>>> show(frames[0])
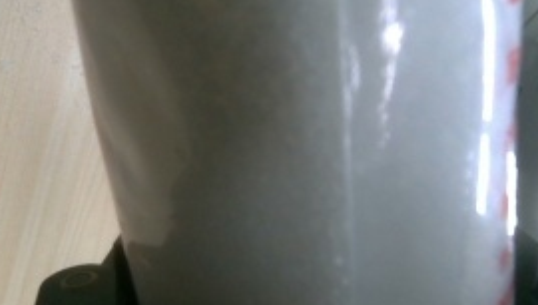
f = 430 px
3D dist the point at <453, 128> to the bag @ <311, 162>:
2 centimetres
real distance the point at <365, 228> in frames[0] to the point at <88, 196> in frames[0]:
25 centimetres
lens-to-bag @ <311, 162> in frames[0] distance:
5 centimetres
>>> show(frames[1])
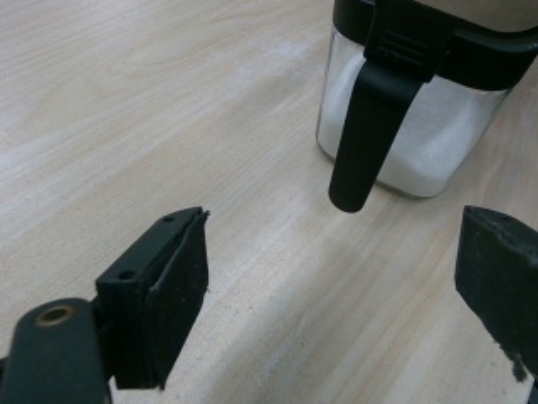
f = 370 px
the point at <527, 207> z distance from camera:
17 centimetres
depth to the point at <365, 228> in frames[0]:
6 centimetres
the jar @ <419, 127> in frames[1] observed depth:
14 centimetres
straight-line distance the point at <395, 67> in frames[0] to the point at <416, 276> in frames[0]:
3 centimetres
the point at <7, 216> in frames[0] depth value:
21 centimetres
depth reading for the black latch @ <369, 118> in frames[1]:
12 centimetres
